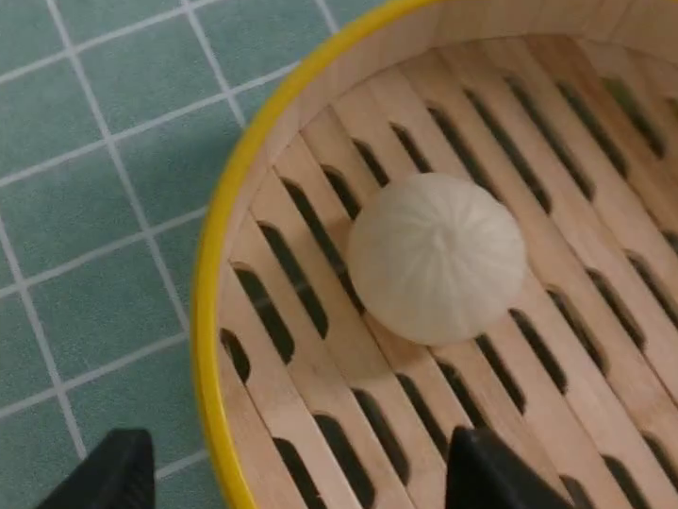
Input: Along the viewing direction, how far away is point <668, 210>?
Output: Depth: 29.0 centimeters.
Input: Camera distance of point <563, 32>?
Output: Estimated at 29.9 centimeters.
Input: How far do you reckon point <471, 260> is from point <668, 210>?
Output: 8.4 centimeters
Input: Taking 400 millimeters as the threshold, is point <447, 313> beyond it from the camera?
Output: Nope
